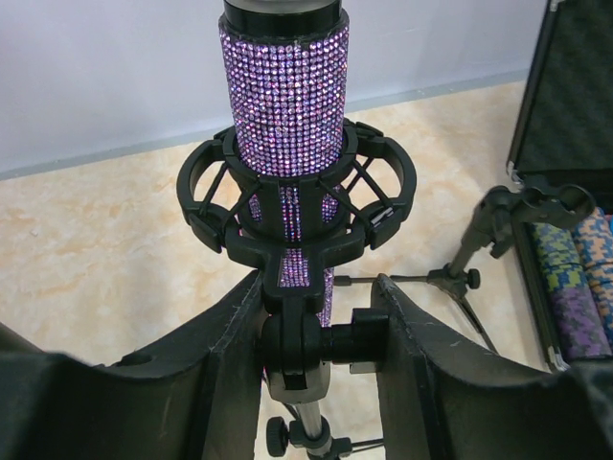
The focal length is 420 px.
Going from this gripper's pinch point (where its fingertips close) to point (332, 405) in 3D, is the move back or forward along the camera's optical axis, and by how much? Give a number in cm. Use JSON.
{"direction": "forward", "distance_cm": 25.8}

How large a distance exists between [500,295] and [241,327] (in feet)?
1.392

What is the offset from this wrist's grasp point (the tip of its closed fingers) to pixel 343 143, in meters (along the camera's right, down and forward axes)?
(0.010, -0.052, 0.008)

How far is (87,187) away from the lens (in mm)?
564

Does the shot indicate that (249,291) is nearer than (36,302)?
Yes

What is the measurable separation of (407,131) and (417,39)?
0.409 feet

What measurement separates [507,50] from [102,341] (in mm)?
668

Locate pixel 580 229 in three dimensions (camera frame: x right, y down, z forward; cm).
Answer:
(29.7, -0.1, 43.5)

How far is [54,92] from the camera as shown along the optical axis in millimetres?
522

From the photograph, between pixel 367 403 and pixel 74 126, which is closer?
pixel 367 403

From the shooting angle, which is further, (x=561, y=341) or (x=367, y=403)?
(x=561, y=341)

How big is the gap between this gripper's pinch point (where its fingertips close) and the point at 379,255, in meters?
0.343

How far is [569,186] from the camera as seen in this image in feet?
0.957

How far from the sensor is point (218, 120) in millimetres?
611

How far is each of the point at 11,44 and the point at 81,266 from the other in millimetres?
259

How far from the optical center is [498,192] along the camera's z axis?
0.933 ft

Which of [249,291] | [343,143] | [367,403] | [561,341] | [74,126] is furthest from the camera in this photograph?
[74,126]

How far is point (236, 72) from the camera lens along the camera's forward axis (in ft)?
0.402

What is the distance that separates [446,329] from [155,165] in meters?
0.553

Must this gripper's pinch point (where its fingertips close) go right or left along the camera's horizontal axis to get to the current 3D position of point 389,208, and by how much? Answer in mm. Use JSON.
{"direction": "right", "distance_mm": 27}

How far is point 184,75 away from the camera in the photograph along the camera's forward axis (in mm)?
538

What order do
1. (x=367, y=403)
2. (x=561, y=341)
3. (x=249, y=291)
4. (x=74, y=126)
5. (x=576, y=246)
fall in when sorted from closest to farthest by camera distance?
(x=367, y=403) → (x=249, y=291) → (x=561, y=341) → (x=576, y=246) → (x=74, y=126)

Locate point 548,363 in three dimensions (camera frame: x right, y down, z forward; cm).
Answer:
(23.6, 13.0, 39.4)

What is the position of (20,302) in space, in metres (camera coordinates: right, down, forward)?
(-0.333, 0.084, 0.488)

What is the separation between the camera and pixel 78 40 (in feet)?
1.553

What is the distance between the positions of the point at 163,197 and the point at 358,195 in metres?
0.254

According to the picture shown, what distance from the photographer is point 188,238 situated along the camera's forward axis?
514mm
